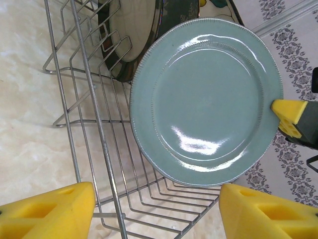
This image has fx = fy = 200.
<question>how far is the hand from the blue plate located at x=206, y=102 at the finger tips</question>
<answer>About 19.1 cm</answer>
